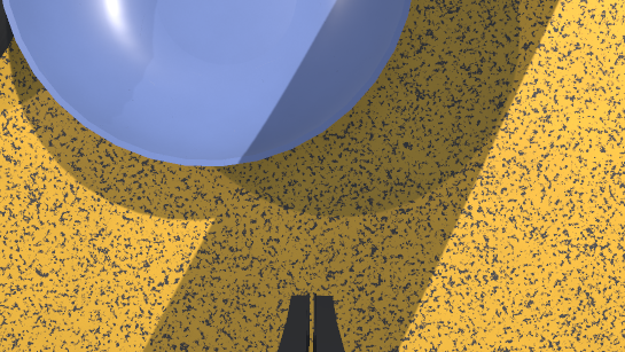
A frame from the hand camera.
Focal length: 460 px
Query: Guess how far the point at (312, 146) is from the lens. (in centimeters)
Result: 26.1 centimeters
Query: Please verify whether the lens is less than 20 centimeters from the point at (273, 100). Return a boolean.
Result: False
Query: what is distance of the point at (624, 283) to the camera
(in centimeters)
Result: 25.8 centimeters
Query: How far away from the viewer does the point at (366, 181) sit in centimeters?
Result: 26.1 centimeters
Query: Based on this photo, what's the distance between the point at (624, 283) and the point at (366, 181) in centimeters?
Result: 15.9 centimeters
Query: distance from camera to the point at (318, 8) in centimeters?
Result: 25.6 centimeters
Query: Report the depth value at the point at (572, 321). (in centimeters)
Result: 25.8 centimeters
